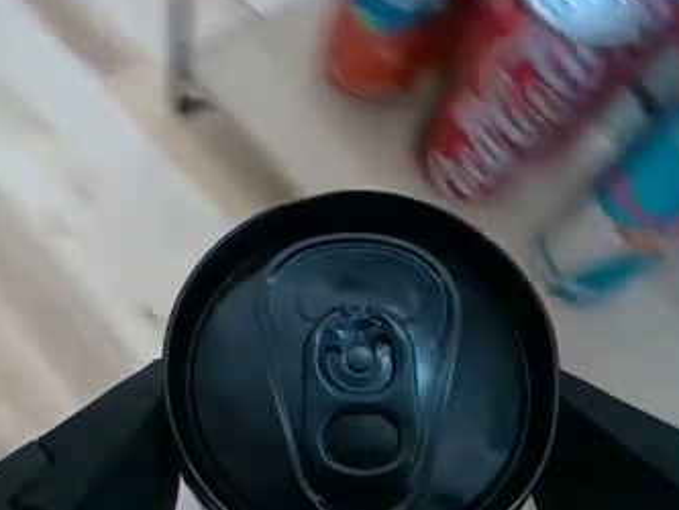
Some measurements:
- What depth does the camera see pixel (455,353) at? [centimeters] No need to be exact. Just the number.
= 10
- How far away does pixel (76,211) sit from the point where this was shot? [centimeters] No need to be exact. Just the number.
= 37
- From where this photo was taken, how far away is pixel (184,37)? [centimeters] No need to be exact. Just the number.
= 45
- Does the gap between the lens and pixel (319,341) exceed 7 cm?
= Yes.
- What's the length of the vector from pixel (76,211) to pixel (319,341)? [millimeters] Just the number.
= 313
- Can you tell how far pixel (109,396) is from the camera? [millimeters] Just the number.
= 87
